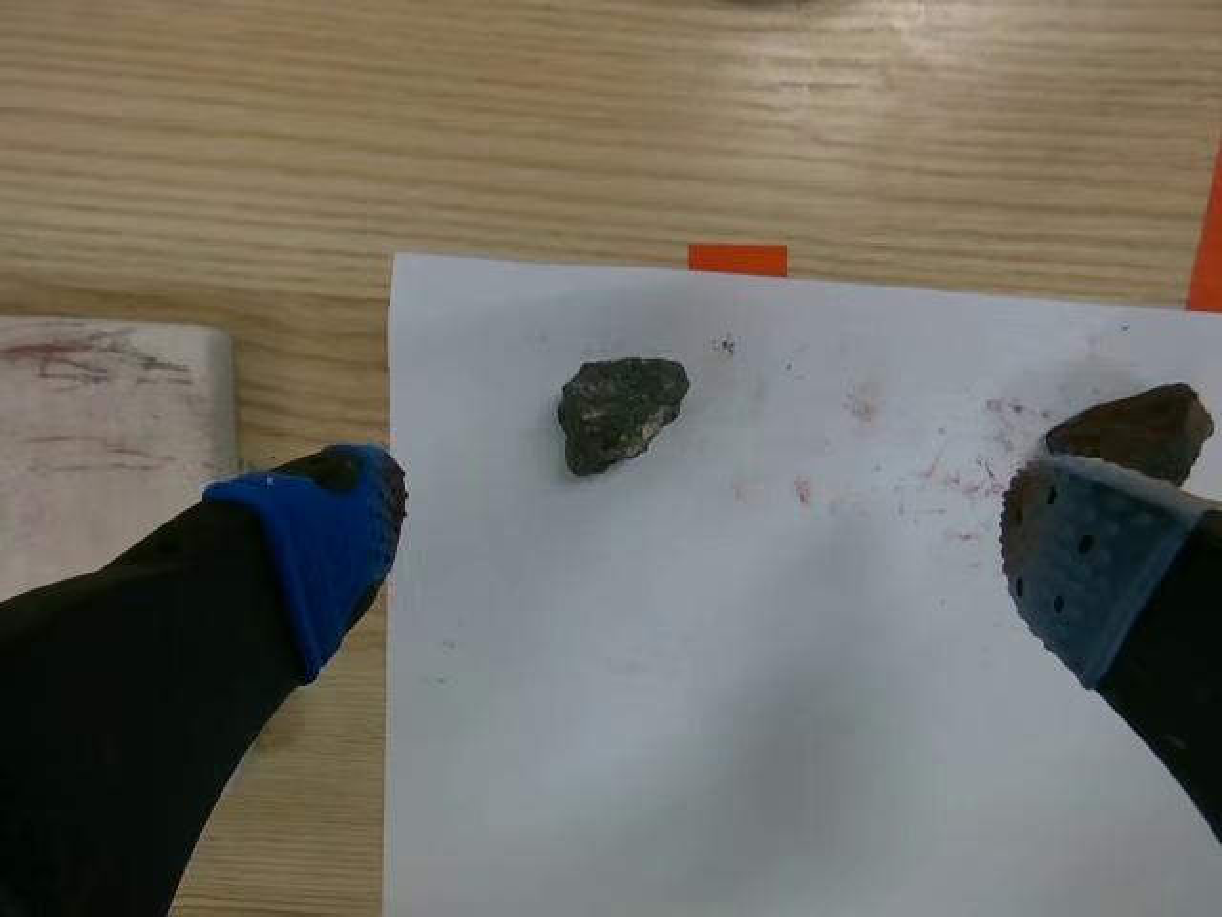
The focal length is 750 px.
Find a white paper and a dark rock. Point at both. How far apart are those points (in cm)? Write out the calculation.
White paper: pixel (728, 677), depth ≈ 17.5 cm
Dark rock: pixel (617, 402), depth ≈ 14.4 cm
Difference across the image ≈ 6.6 cm
Depth difference = 17.5 - 14.4 = 3.1 cm
Total distance = √(difference across the image² + depth difference²) = √(6.6² + 3.1²) = 7.3 cm
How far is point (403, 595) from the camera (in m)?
0.171
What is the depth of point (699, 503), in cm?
16.7
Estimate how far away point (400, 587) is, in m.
0.170
